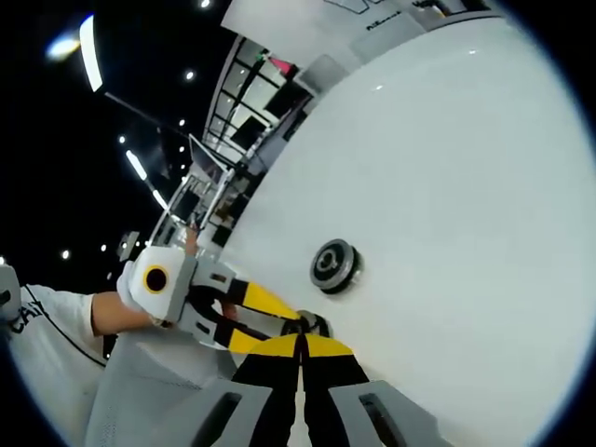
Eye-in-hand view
Q: Please estimate how far the point at (376, 209) lies from the point at (196, 333). I need it in mm. Return JSON.
A: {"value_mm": 207}
Q: What distance is the point at (341, 310) from the camera at? I need it in mm. Return JSON.
A: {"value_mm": 140}
Q: Estimate the camera's range to the point at (256, 74). I need it in mm. Return JSON.
A: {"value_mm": 2499}
